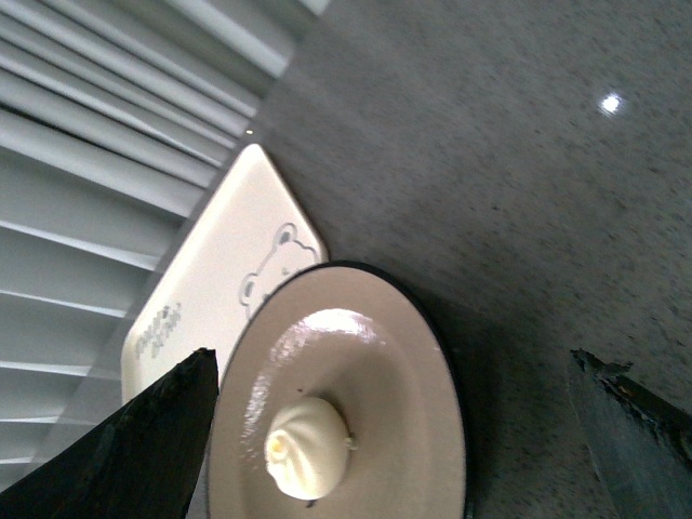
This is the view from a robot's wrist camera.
I need the approach-axis distance from the fingertips to the beige plate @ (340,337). Report lengths in cm.
Answer: 14 centimeters.
